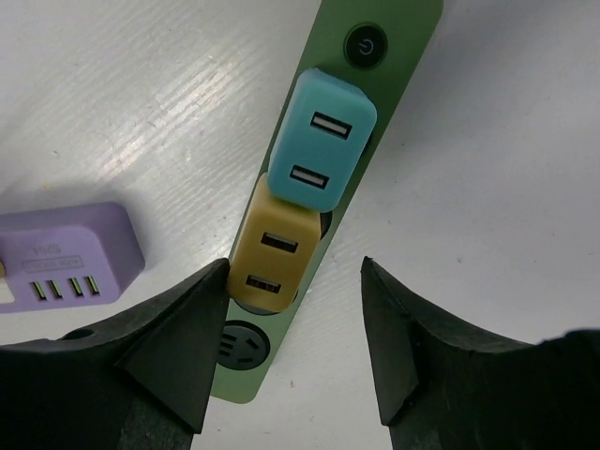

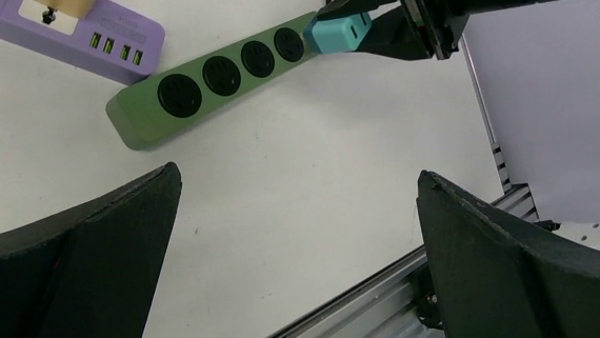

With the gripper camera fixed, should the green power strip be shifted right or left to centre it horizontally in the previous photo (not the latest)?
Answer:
Left
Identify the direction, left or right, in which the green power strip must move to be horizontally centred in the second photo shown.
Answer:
Right
